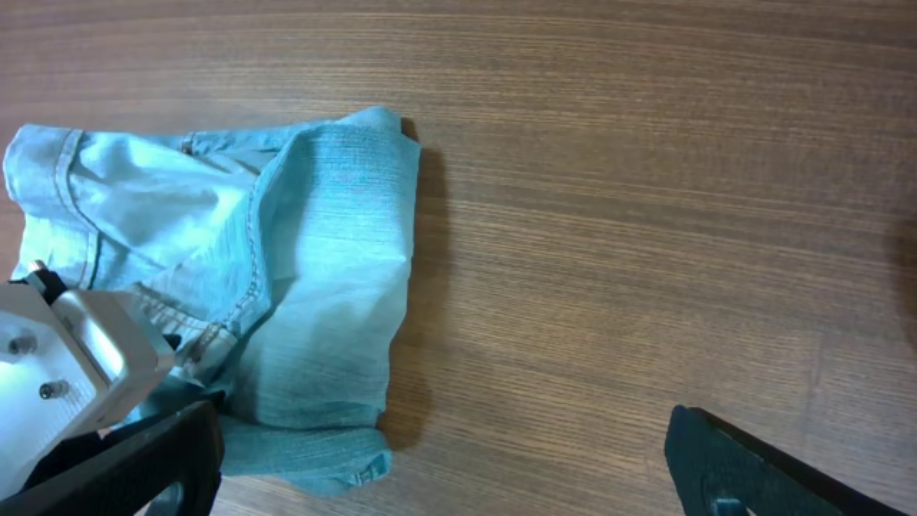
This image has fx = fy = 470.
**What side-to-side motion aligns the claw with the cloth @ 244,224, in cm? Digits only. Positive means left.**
+13.8

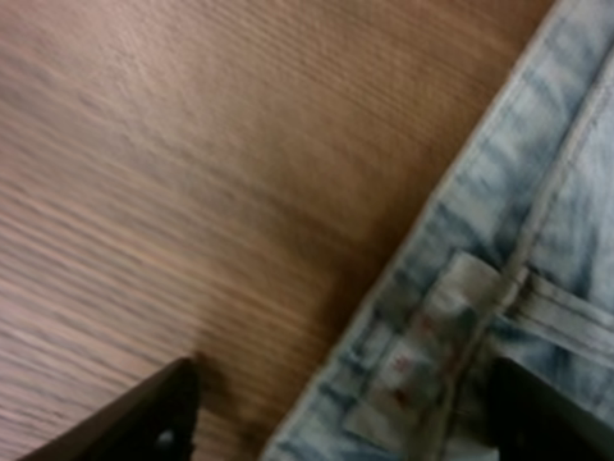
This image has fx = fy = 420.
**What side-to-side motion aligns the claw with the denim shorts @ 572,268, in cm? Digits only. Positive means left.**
-5.5

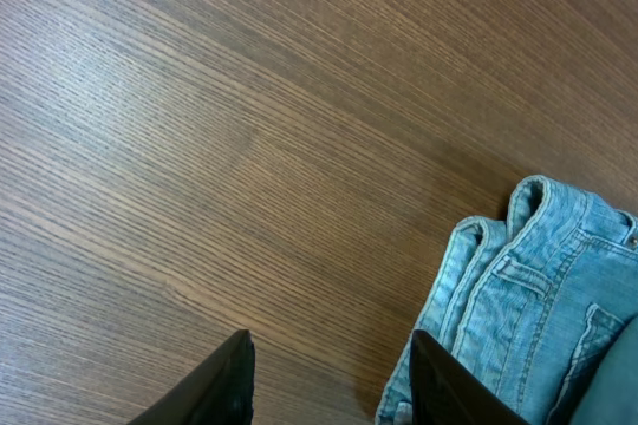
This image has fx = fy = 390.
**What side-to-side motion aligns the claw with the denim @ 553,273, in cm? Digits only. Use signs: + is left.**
-13.2

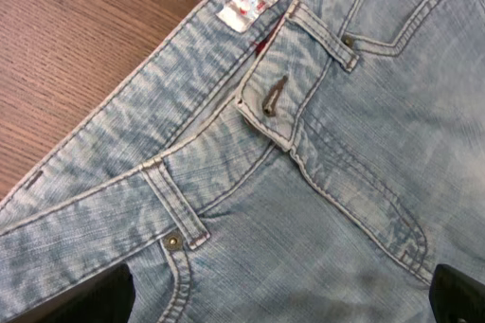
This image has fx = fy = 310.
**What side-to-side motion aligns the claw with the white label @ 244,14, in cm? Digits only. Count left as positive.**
+2.3

